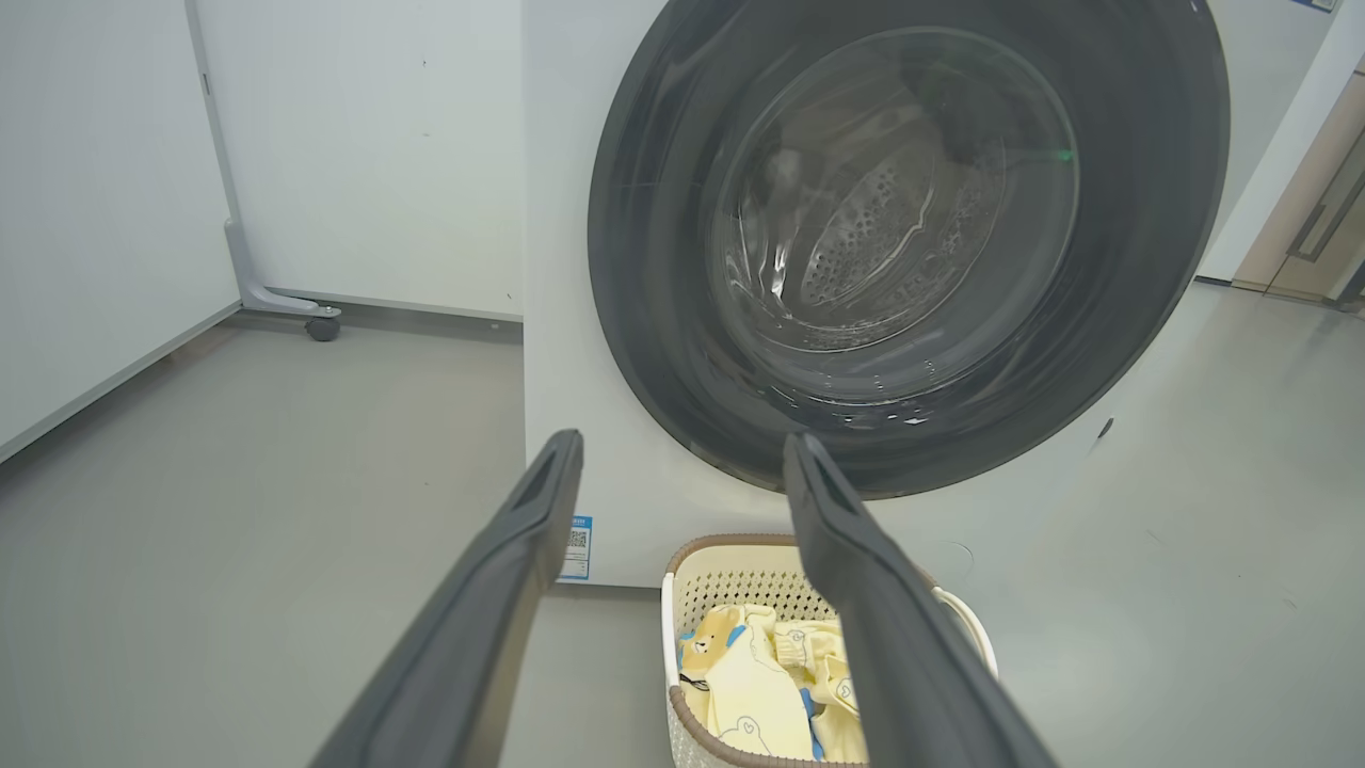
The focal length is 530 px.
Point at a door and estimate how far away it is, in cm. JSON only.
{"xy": [661, 351], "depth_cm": 45.1}
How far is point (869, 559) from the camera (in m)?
0.076
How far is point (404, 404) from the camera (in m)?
0.940
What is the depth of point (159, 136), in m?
0.804
